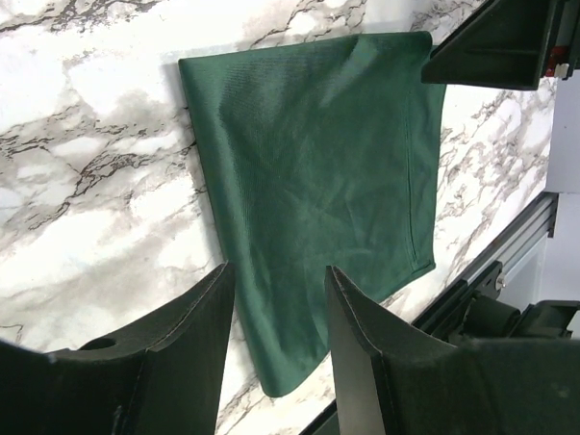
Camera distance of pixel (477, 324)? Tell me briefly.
Seen from the camera, pixel (477, 324) lies at a depth of 0.506 m.

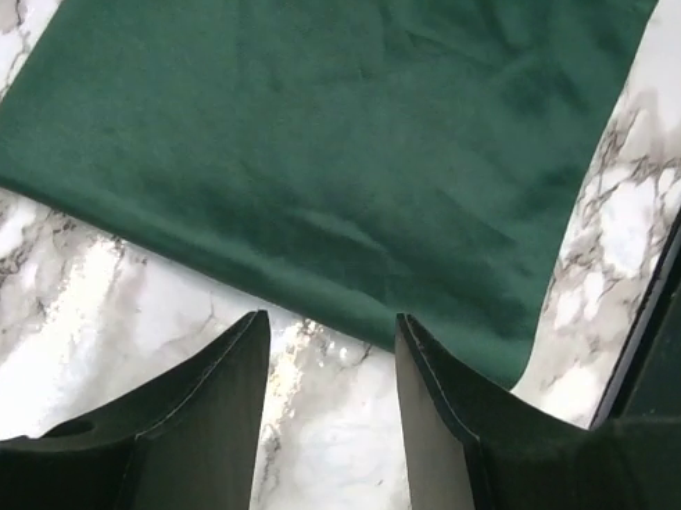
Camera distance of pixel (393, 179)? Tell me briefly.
Seen from the camera, pixel (393, 179) lies at a depth of 0.259 m.

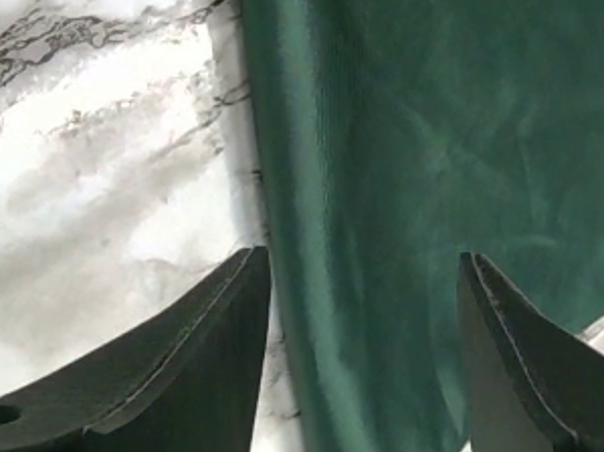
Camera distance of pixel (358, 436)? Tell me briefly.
Seen from the camera, pixel (358, 436) lies at a depth of 0.291 m.

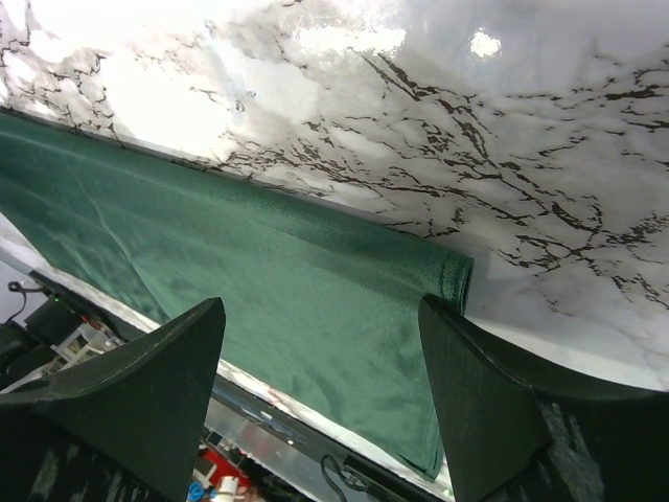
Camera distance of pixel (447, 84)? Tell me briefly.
Seen from the camera, pixel (447, 84) lies at a depth of 0.088 m.

